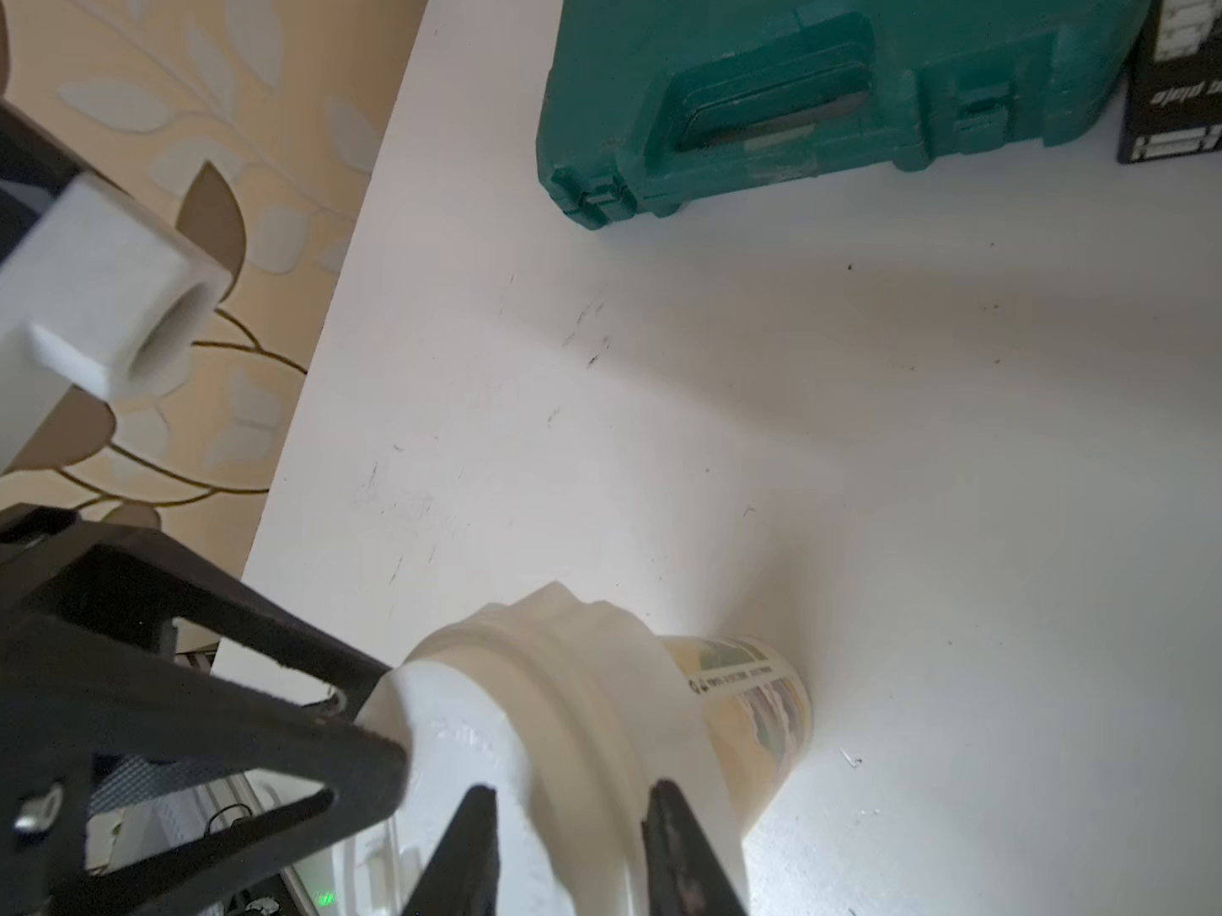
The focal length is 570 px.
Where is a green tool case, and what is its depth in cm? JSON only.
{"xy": [701, 96], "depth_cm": 27.8}
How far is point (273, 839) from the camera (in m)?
0.115
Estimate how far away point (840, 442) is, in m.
0.251
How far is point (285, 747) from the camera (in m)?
0.110
